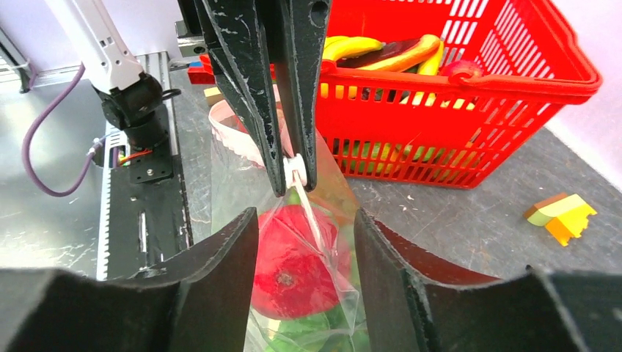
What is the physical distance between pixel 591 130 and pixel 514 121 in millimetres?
334

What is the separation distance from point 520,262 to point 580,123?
338 mm

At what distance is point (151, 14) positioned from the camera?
28.23 inches

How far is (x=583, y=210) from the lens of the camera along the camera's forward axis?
478 millimetres

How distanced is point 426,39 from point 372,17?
4.18 inches

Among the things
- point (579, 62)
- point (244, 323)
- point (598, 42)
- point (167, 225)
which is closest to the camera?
point (244, 323)

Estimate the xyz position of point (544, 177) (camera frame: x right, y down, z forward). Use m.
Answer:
(0.417, 0.000, 0.558)

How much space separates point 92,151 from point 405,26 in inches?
24.39

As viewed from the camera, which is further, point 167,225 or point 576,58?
point 167,225

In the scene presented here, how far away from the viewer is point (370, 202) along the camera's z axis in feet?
1.710

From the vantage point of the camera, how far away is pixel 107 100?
0.471 metres

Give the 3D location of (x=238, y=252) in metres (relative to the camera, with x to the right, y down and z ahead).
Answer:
(-0.023, 0.024, 0.102)

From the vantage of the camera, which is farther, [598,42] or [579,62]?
[598,42]

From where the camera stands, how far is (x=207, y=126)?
0.626 m

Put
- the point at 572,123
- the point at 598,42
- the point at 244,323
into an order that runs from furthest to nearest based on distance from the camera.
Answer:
the point at 572,123 > the point at 598,42 > the point at 244,323

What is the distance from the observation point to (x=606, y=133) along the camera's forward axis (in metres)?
0.564

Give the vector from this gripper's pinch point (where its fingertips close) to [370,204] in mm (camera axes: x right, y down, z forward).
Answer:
(100, 27, 369)

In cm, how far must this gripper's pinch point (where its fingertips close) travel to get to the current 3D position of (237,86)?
6.9

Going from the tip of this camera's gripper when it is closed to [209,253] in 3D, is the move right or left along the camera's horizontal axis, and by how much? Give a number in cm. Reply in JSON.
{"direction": "left", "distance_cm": 2.7}

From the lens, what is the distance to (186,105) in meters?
0.661

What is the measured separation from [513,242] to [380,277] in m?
0.490

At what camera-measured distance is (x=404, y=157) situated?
1.592 ft

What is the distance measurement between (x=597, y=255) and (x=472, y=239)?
0.597ft

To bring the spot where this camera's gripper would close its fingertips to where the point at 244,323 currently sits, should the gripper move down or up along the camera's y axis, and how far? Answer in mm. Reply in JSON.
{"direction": "down", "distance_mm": 34}

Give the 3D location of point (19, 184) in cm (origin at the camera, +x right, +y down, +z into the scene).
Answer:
(-49.2, 1.2, 53.3)

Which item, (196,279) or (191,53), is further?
(191,53)

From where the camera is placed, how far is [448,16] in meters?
0.563
